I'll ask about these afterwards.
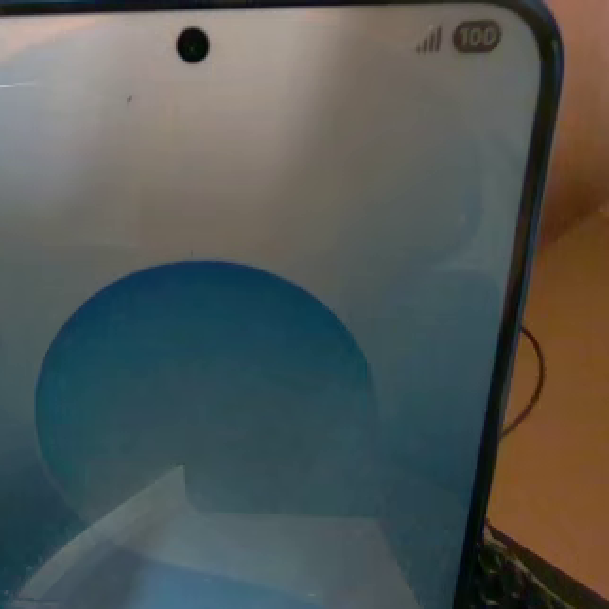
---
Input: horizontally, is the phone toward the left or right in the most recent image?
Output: left
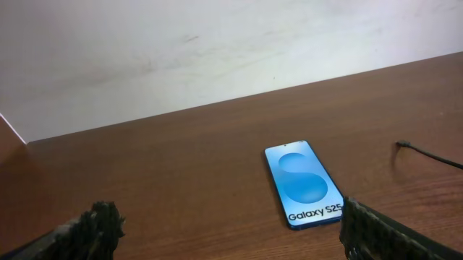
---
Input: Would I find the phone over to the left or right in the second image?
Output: right
